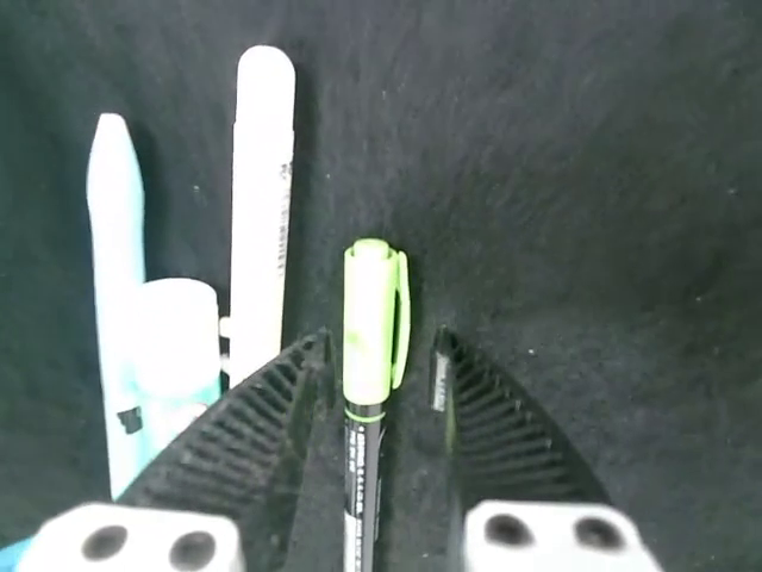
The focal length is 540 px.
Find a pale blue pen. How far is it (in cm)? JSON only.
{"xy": [113, 228], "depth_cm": 12.6}
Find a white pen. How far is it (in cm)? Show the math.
Pixel: (263, 179)
Endpoints: (232, 216), (288, 218)
Apparent span = √((288 − 232)² + (218 − 216)²) = 56 px
Real span ≈ 1.3 cm
Depth = focal length × real span ÷ apparent span = 540 × 1.3 ÷ 56 = 12.5 cm
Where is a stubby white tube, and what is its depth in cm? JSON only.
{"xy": [180, 335], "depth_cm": 13.0}
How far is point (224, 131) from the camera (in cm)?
12.3
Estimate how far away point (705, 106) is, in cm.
11.5
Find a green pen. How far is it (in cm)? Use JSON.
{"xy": [375, 315], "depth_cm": 12.5}
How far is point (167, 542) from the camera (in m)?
0.074
